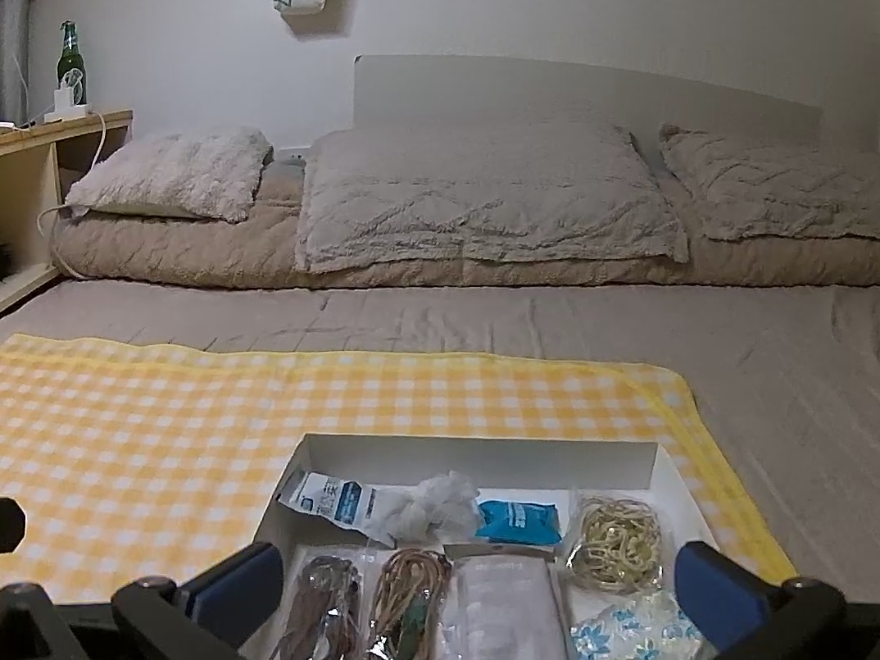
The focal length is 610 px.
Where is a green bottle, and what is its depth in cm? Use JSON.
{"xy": [71, 56], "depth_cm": 103.2}
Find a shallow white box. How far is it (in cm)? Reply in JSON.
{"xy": [496, 460], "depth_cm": 52.5}
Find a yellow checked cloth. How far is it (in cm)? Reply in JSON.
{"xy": [143, 434], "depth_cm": 58.6}
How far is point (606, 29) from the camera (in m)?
1.194
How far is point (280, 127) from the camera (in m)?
1.249
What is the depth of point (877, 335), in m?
0.872
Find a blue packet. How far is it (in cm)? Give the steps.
Pixel: (520, 520)
Edges: (481, 520), (560, 525)
Apparent size = √((560 - 481)² + (525 - 520)²) = 79 px
Real size ≈ 6.4 cm
Distance = focal length · real size / apparent size = 610 · 6.4 / 79 = 49.4 cm
